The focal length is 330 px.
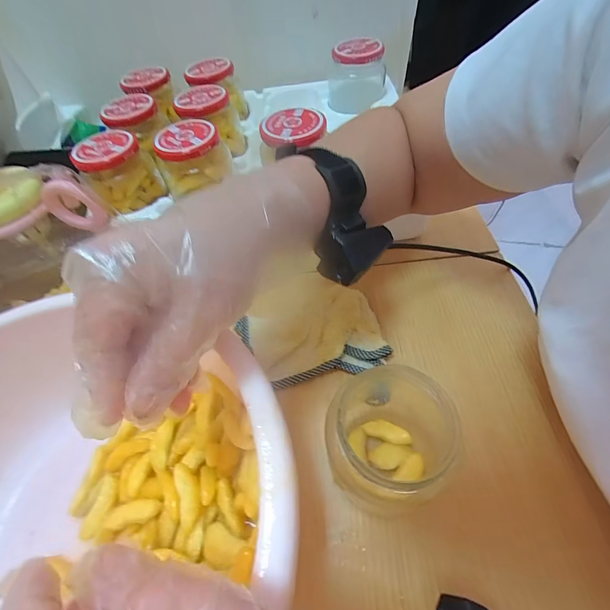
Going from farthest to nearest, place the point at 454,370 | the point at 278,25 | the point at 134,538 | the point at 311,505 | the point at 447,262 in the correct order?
1. the point at 278,25
2. the point at 447,262
3. the point at 454,370
4. the point at 311,505
5. the point at 134,538

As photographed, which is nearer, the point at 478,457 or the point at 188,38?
the point at 478,457

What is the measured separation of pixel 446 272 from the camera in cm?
38.6

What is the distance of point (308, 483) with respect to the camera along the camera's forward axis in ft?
0.931

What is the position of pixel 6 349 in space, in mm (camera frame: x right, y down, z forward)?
(-231, 35, 253)

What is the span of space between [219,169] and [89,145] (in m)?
0.146

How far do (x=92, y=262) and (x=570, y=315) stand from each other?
0.287m

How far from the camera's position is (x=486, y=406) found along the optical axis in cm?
29.9

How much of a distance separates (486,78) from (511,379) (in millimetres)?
249

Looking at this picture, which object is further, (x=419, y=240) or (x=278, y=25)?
(x=278, y=25)

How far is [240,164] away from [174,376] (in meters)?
0.351

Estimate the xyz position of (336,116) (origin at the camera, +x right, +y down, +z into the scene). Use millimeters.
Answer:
(48, -288, 499)

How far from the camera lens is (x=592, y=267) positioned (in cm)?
20.5

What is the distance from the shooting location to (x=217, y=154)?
36.9 cm

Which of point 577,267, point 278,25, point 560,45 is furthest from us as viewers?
point 278,25

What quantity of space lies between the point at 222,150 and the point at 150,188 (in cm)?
10.3

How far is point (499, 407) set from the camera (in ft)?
0.976

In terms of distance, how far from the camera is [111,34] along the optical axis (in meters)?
0.552

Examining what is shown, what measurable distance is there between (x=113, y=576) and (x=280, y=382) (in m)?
0.205

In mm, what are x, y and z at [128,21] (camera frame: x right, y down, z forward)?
(-275, -442, 510)

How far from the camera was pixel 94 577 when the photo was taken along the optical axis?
0.403 ft

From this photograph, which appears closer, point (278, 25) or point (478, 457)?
point (478, 457)

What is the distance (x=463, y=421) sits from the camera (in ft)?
0.968
